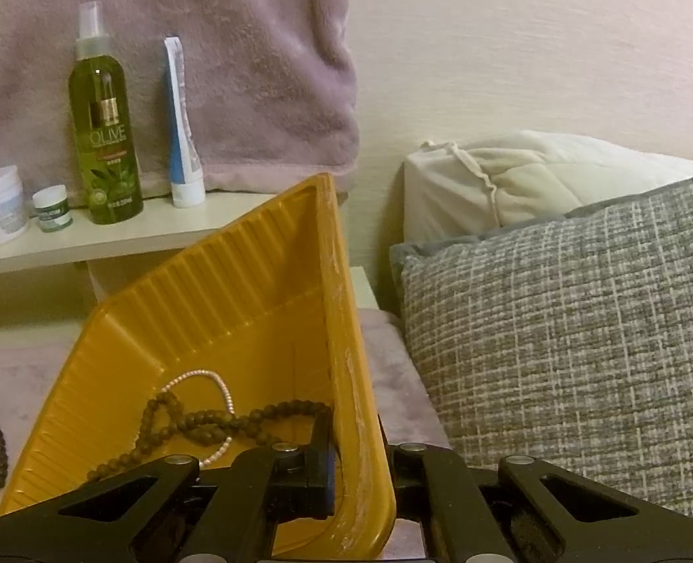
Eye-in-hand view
Tell me: the spot at pixel <603, 154> or the spot at pixel <106, 365>, which is nearer the camera?
[A] the spot at pixel <603, 154>
[B] the spot at pixel <106, 365>
B

Need to know the nearer one: the spot at pixel <229, 442> or the spot at pixel <539, 481>.
[A] the spot at pixel <539, 481>
[B] the spot at pixel <229, 442>
A

What distance separates the spot at pixel <405, 329> from the camera?
[A] 62.9 centimeters
[B] 104.1 centimeters
[C] 38.0 centimeters
[D] 22.9 centimeters
C

Estimate how far the spot at pixel <227, 170> lies from the spot at pixel <229, 442> in the physical scene.
[A] 23.4 centimeters
[B] 38.5 centimeters
[C] 63.1 centimeters
A

Report the point-to-point distance between the spot at pixel <241, 113> and the spot at pixel <603, 154>.
[A] 18.5 centimeters
[B] 29.4 centimeters
B

Estimate how far from the lens the spot at pixel <227, 170> is.
[A] 64.4 centimeters
[B] 178.8 centimeters
[C] 38.7 centimeters
[D] 107.3 centimeters
C

Please compute the straight-line distance between the spot at pixel <539, 481> and the spot at pixel <405, 329>.
[A] 54.6 centimeters
[B] 97.4 centimeters
[C] 30.6 centimeters
[D] 17.1 centimeters
C

